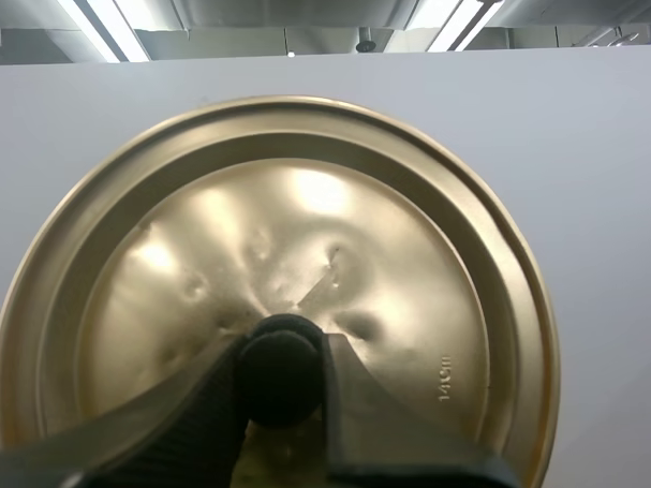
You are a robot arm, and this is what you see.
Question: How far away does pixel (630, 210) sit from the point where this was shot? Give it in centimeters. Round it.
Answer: Approx. 45 cm.

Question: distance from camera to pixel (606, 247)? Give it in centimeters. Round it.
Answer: Approx. 46 cm.

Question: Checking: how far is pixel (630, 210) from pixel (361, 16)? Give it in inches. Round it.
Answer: Approx. 64 in.

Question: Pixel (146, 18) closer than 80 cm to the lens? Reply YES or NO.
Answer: NO.

